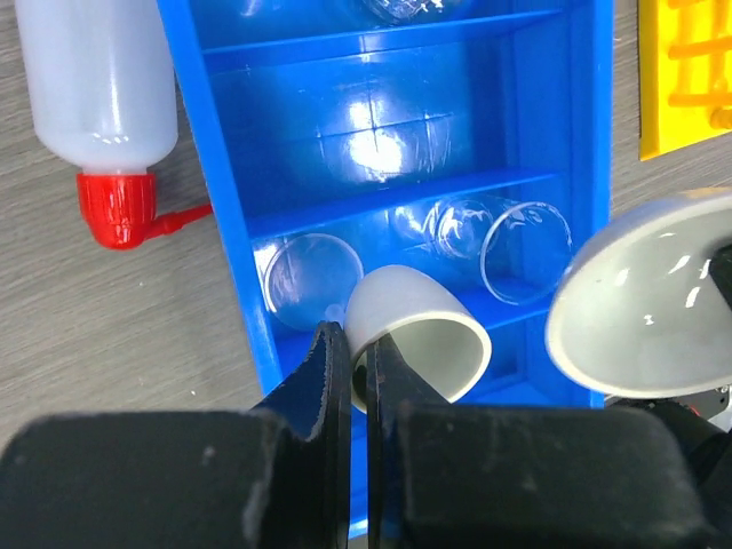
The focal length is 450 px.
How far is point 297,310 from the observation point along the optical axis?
11.45 inches

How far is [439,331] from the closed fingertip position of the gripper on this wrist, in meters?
0.03

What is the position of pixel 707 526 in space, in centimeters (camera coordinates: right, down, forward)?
(2.2, 1.6, 2.9)

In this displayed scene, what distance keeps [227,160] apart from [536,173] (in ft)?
0.57

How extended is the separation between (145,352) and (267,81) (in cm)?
17.6

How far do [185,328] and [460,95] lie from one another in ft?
0.74

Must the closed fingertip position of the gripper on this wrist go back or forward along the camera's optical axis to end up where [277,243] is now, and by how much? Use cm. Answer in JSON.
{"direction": "forward", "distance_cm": 12.5}

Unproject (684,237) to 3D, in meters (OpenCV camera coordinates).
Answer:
(0.075, -0.009, 0.105)

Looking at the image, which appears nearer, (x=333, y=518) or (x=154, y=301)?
(x=333, y=518)

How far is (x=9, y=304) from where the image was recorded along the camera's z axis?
0.24 metres

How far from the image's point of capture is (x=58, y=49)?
18.0cm

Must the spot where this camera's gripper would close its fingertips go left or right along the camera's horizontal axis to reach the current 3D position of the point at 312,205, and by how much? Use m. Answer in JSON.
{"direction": "left", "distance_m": 0.029}

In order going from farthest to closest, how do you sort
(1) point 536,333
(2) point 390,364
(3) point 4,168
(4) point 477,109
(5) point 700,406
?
1. (5) point 700,406
2. (1) point 536,333
3. (4) point 477,109
4. (3) point 4,168
5. (2) point 390,364

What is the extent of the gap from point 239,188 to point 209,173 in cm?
8.3

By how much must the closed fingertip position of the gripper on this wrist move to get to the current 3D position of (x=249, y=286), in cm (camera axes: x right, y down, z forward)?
(-4.7, -1.4, 4.5)

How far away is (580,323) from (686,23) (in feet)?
1.03

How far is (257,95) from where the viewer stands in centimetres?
24.8

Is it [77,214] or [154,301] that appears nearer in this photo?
[77,214]

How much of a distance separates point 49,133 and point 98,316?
0.367 feet

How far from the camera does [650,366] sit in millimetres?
120

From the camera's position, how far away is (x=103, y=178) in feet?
0.67

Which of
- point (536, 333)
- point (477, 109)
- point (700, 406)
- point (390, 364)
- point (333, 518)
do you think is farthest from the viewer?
point (700, 406)

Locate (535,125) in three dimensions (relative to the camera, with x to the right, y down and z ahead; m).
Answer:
(0.100, -0.090, 0.266)

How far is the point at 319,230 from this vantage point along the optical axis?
0.28 m

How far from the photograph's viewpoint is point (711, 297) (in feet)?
0.38

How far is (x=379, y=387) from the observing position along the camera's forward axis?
89 millimetres
